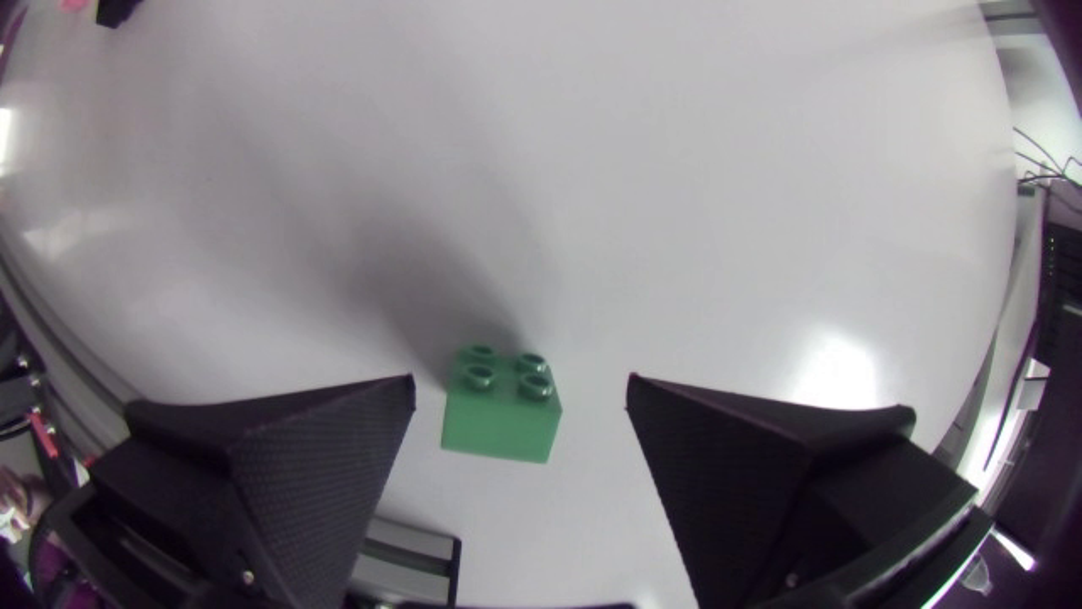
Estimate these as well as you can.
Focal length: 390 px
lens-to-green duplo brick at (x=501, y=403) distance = 98 mm
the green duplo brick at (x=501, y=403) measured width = 30 mm
